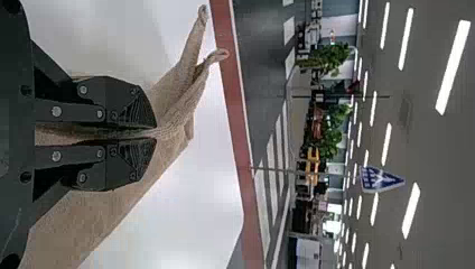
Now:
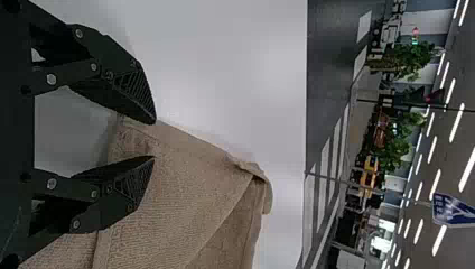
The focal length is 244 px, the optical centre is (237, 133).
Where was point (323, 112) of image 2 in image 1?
[262, 110]
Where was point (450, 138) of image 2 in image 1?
[371, 122]
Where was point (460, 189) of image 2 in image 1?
[383, 163]
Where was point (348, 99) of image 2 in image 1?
[284, 96]
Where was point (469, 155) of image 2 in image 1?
[385, 132]
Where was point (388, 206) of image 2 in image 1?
[333, 191]
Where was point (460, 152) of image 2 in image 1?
[379, 132]
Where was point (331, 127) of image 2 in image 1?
[272, 124]
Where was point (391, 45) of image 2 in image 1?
[314, 46]
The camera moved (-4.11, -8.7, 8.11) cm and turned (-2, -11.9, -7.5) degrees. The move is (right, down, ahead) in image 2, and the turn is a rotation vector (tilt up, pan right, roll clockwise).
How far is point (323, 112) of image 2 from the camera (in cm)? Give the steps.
Match in image 1: (262, 110)
Lens distortion: small
With the camera's turn undone = (262, 110) rotated by (2, 11.9, 7.5) degrees = (319, 107)
Shift in y = 107 − 112 = -5 px, too small to triangulate
Depth ≈ 410.4 cm
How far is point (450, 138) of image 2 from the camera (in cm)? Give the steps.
Match in image 1: (371, 122)
Lens distortion: small
With the camera's turn undone = (371, 122) rotated by (2, 11.9, 7.5) degrees = (448, 135)
Shift in y = 135 − 138 = -3 px, too small to triangulate
Depth ≈ 692.2 cm
